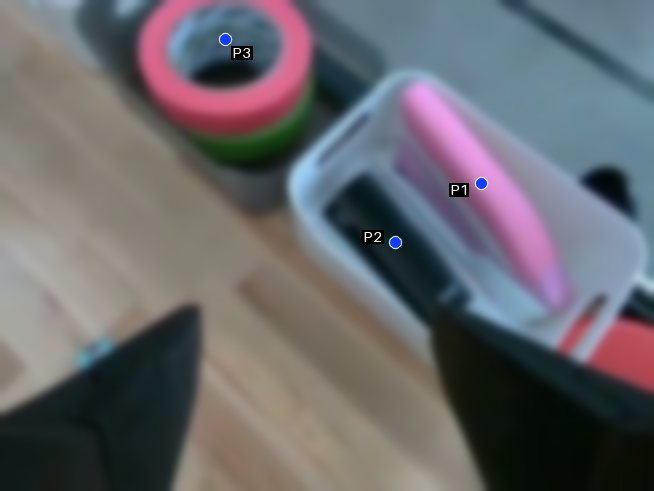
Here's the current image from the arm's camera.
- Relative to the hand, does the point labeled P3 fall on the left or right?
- Left
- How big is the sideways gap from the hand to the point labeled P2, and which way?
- 2.7 in to the right
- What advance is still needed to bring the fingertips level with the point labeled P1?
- 7.8 in
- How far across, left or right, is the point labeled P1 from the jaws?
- 4.7 in to the right
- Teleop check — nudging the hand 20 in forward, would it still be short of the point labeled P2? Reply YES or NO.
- NO
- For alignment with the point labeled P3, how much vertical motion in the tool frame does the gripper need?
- 3.0 in up
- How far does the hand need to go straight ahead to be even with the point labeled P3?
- 11.9 in
